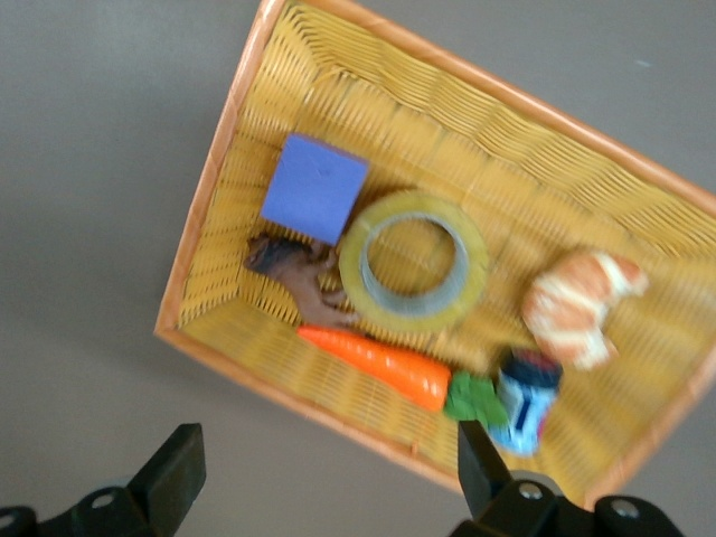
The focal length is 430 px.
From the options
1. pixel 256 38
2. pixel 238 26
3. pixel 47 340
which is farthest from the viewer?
pixel 47 340

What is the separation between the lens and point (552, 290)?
1.087ft

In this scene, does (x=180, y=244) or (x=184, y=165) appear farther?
(x=184, y=165)

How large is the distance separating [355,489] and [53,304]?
35.3cm

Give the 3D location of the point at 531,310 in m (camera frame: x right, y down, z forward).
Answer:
(0.135, 0.032, 0.340)

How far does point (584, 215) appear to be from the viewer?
348 mm

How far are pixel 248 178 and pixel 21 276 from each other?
0.271 meters

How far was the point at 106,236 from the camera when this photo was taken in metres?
0.399

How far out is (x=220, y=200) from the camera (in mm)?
321

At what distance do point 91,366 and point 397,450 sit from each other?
1.046ft

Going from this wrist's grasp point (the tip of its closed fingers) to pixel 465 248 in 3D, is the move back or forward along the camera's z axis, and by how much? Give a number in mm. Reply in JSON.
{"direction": "forward", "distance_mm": 161}

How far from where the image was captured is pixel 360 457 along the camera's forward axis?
16.93 inches

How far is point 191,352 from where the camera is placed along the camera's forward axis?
13.46 inches

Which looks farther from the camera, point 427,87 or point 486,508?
point 427,87

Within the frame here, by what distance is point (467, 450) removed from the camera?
134 mm

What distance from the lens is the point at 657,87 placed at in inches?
12.66

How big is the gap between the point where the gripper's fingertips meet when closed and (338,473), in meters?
0.311

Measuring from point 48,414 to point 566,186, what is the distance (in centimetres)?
55.2

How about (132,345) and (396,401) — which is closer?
(396,401)

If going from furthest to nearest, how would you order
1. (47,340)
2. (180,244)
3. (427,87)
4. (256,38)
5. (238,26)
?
(47,340), (238,26), (180,244), (427,87), (256,38)

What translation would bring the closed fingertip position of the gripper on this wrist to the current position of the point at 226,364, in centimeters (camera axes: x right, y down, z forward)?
(-9.7, 1.6, 18.3)

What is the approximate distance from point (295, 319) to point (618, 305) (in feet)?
0.909

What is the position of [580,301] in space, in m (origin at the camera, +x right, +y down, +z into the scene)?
(0.165, 0.024, 0.324)

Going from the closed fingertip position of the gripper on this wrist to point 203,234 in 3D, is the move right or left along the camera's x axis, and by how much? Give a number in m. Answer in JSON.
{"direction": "left", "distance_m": 0.107}

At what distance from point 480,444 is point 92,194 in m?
0.402

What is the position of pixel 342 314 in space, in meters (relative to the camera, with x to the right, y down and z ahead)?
(-0.015, 0.038, 0.371)

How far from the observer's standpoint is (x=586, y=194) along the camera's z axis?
0.329m
